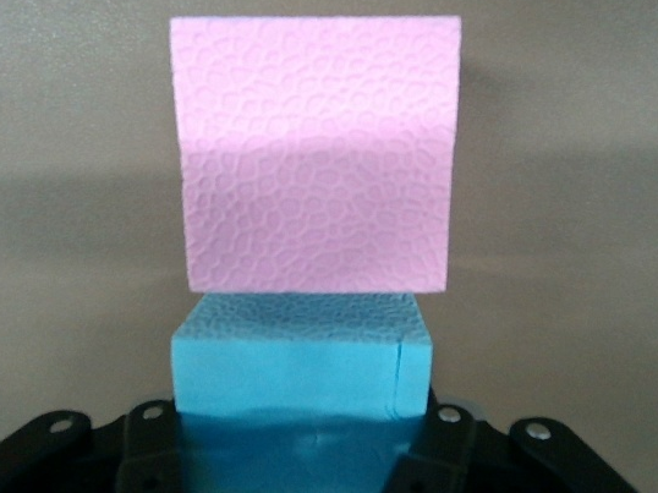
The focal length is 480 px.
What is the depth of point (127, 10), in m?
0.15
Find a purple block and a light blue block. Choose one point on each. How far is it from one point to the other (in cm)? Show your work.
Purple block: at (317, 122), depth ≈ 9.7 cm
Light blue block: at (284, 357), depth ≈ 10.5 cm
Difference across the image ≈ 5.1 cm
Depth difference = 10.5 - 9.7 = 0.8 cm
Straight-line distance = √(difference across the image² + depth difference²) = √(5.1² + 0.8²) = 5.2 cm
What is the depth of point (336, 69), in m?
0.10
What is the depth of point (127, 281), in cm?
17.2
